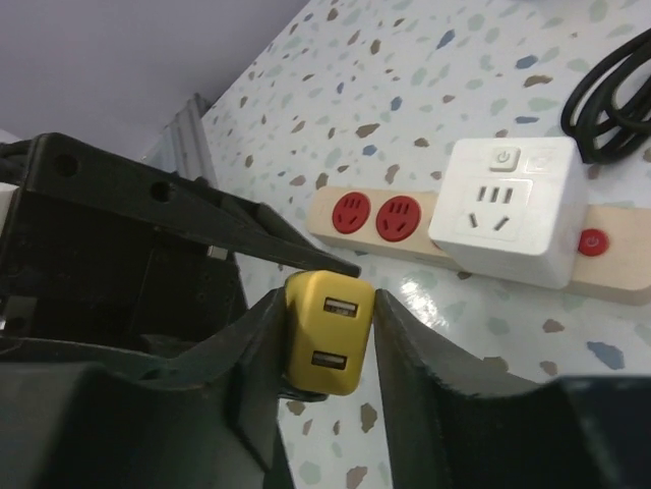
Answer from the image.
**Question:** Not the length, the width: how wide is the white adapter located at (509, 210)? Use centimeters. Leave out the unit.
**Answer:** 7.7

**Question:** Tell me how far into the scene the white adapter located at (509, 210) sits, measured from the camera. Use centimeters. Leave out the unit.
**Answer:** 18.5

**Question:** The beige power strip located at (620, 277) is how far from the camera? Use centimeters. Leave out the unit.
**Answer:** 20.1

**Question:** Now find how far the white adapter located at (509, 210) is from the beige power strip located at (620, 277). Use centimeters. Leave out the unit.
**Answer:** 7.4

